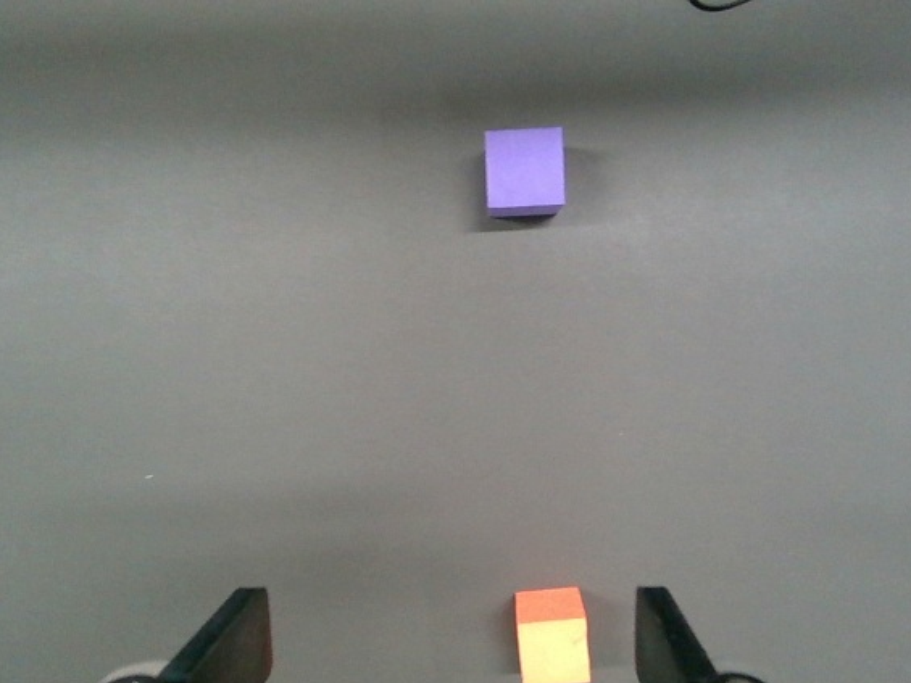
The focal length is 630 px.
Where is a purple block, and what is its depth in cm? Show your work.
Position in the image: (524, 169)
Opposite edges: (486, 173), (565, 173)
Apparent size = 565 - 486 = 79 px
Actual size: about 6.3 cm
Distance = focal length * actual size / apparent size = 630 * 6.3 / 79 = 50.2 cm
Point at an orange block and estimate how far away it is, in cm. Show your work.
Position in the image: (552, 637)
Opposite edges: (517, 640), (588, 634)
Apparent size = sqrt((588 - 517)^2 + (640 - 634)^2) = 71 px
Actual size: about 6.3 cm
Distance = focal length * actual size / apparent size = 630 * 6.3 / 71 = 55.9 cm
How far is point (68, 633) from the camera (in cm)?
62.7
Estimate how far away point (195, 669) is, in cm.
11.5
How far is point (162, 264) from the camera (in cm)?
57.3
